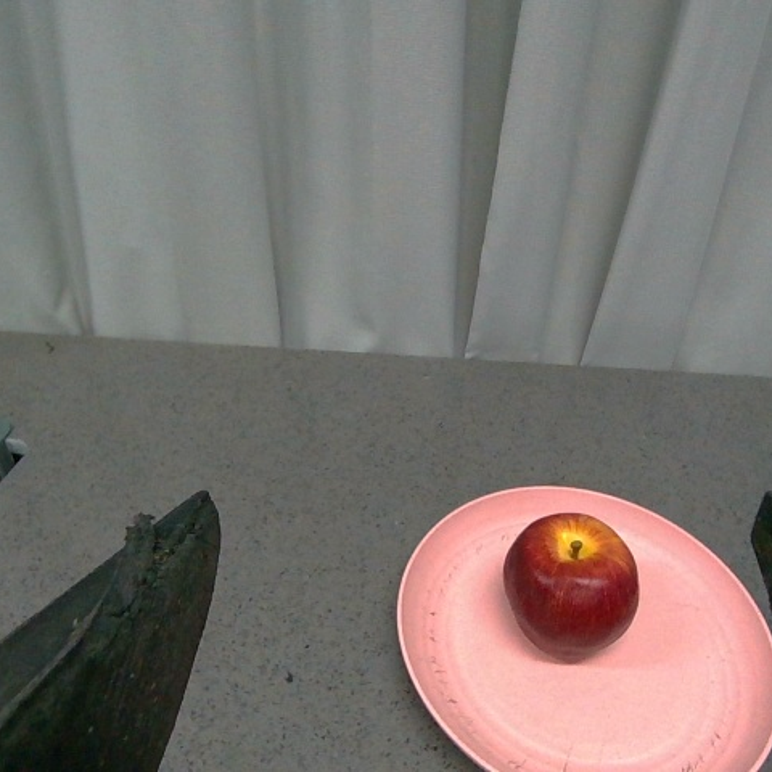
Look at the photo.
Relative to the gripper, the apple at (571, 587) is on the right.
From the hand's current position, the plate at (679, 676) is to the right.
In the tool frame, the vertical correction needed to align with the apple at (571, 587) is 20.1 centimeters down.
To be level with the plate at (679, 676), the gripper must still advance 16.7 centimeters.
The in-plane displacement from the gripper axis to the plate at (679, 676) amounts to 14.5 centimeters to the right and 26.9 centimeters down.
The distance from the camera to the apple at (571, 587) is 35.2 centimeters.
